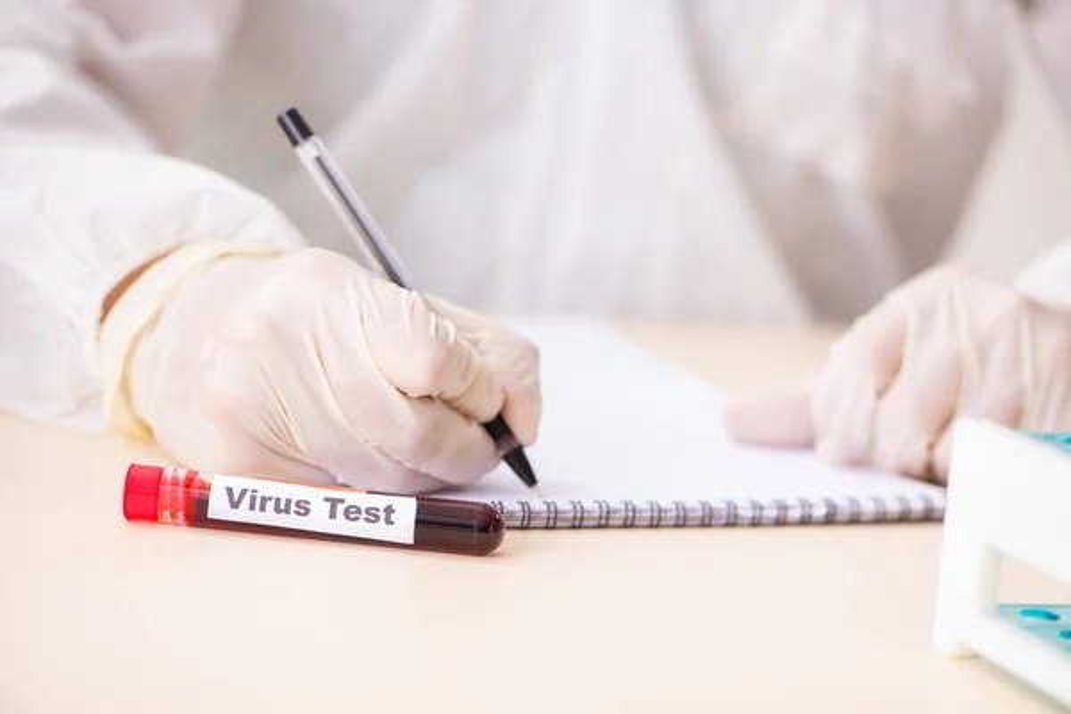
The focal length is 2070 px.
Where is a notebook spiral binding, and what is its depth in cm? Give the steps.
Pixel: (720, 511)
Opposite edges: (502, 514), (941, 511)
Span in the image = √((941 − 502)² + (514 − 511)²) = 439 px
Actual span ≈ 14.3 cm
Depth = focal length × actual span / span in the image = 2070 × 14.3 / 439 = 67.4 cm
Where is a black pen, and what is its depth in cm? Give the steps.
Pixel: (379, 252)
Opposite edges: (286, 113), (532, 484)
Span in the image = √((532 − 286)² + (484 − 113)²) = 445 px
Actual span ≈ 14.9 cm
Depth = focal length × actual span / span in the image = 2070 × 14.9 / 445 = 69.3 cm
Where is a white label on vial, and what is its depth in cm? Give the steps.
Pixel: (313, 509)
Opposite edges: (209, 495), (415, 522)
Span in the image = √((415 − 209)² + (522 − 495)²) = 208 px
Actual span ≈ 6.2 cm
Depth = focal length × actual span / span in the image = 2070 × 6.2 / 208 = 61.7 cm
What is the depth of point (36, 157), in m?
0.798
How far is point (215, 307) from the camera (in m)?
0.688
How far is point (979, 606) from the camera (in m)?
0.569
